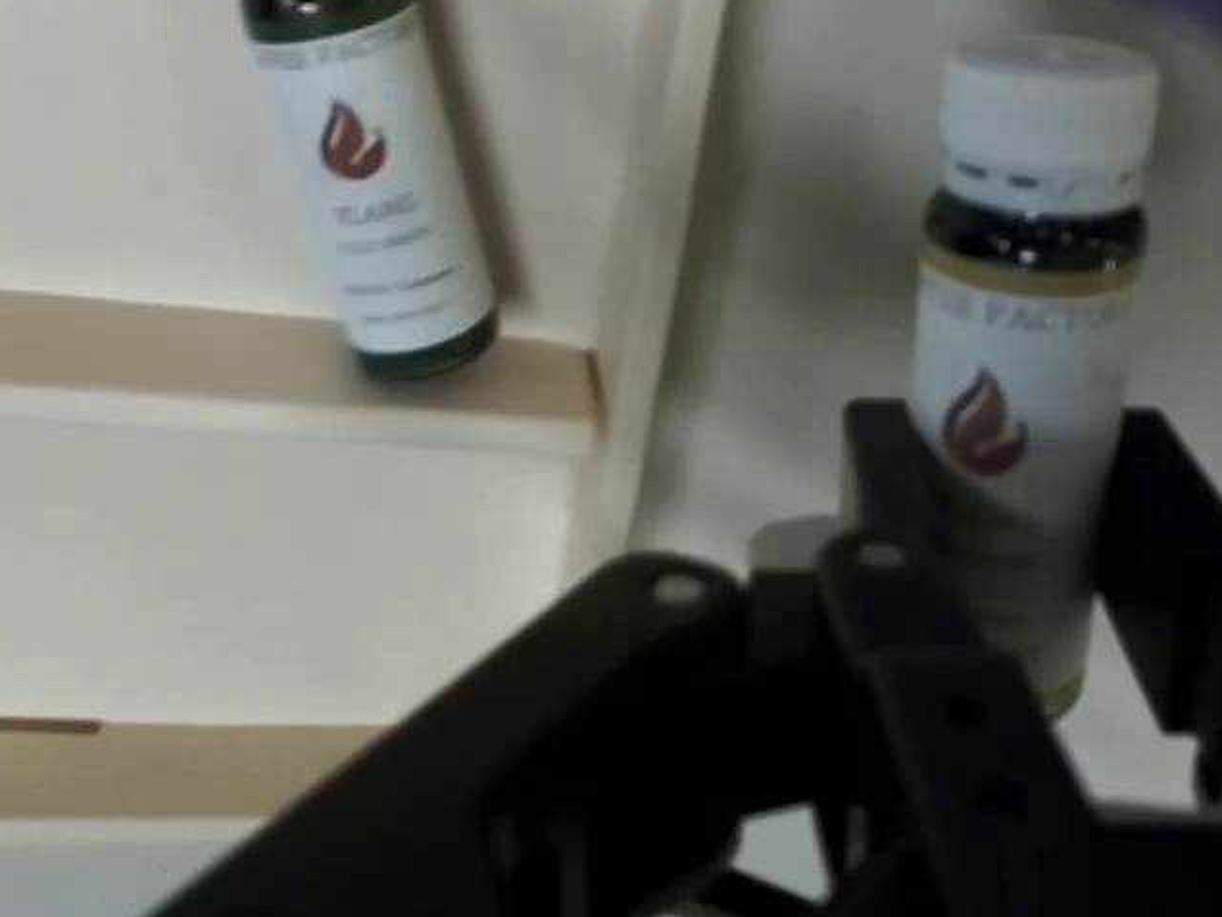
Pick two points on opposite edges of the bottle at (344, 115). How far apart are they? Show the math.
Real size ≈ 2.3 cm
Opposite edges: (277, 134), (436, 90)
Size in pixels = √((436 − 277)² + (134 − 90)²) = 165 px
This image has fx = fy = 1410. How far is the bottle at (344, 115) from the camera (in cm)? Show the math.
Depth = focal length × real size / size in pixels = 1410 × 2.3 / 165 = 19.7 cm
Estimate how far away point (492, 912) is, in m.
0.086
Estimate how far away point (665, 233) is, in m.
0.216
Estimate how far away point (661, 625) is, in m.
0.114
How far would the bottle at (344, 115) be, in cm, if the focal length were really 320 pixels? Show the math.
Depth = focal length × real size / size in pixels = 320 × 2.3 / 165 = 4.5 cm
